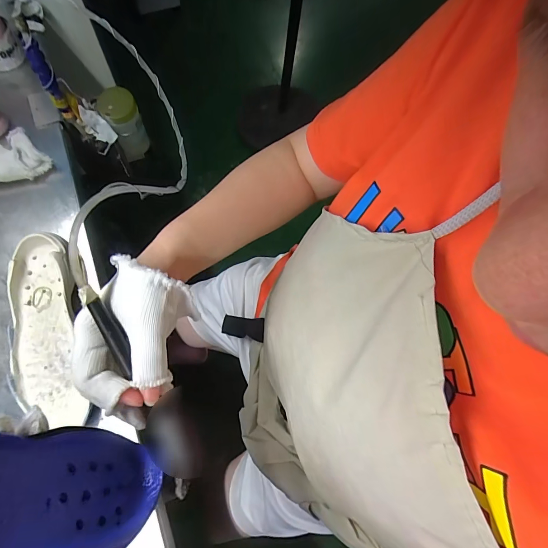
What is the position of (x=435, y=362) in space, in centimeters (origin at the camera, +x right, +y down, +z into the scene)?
(8.0, 4.4, 17.7)

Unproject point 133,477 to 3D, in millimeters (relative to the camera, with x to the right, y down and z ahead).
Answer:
(-108, 154, 254)

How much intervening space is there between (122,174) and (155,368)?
0.697 meters

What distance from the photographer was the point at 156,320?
0.239m

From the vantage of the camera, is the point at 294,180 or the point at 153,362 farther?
the point at 294,180

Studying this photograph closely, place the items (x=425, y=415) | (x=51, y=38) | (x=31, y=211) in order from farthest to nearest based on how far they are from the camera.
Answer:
(x=51, y=38)
(x=31, y=211)
(x=425, y=415)

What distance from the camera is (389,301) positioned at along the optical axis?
0.206 metres

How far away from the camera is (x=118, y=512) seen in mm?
233

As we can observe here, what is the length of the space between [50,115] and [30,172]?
5.71 inches

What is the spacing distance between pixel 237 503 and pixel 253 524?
4.0 centimetres

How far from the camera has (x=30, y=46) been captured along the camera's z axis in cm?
45.9

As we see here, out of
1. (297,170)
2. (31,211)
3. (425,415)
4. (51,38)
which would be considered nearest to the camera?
(425,415)

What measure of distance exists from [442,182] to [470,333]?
87 mm

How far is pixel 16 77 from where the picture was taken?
0.647 meters

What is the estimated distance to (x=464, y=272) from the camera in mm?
191

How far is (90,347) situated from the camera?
23.3cm

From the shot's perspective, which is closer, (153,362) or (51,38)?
(153,362)

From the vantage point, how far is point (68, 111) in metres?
0.587

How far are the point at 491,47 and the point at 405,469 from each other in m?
0.222

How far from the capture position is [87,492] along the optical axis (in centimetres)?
22.3

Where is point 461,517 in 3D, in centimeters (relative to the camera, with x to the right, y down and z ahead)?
(8.7, 11.4, 16.9)

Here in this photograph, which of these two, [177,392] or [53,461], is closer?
[53,461]

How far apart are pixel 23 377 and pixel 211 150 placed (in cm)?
148.0
